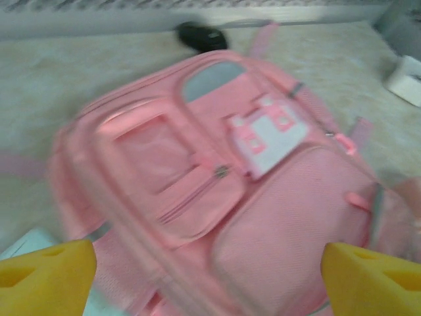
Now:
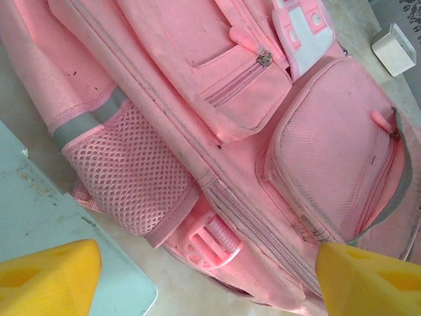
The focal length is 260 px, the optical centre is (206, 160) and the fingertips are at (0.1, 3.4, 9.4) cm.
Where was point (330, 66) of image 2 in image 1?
[298, 160]
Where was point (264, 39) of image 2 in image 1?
[224, 155]
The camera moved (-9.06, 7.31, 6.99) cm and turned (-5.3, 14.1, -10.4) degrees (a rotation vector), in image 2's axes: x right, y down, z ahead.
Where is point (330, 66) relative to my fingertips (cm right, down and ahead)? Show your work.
In image 1: (298, 160)
Lens distortion: small
With the camera's turn undone = (298, 160) rotated by (5.3, -14.1, 10.4) degrees = (232, 147)
Disparity in x = 232 − 330 = -98 px
Pixels from centre = 232 − 206 = 26 px
Depth = (focal length × move right − pixels from centre × move ahead) / disparity = (260 × (-9.06) − 26 × 6.99) / (-98) = (-2355.6 − 181.74) / (-98) = -2537.34 / (-98) = 25.9 cm
Right of the camera ≈ 12.6 cm
Down from the camera ≈ -9.5 cm
Offset = (right, down, depth) − fingertips = (12.6, -9.5, 25.9) − (0.1, 3.4, 9.4) = (12.5, -12.9, 16.5) cm
Would the fingertips close on that exact spot? no
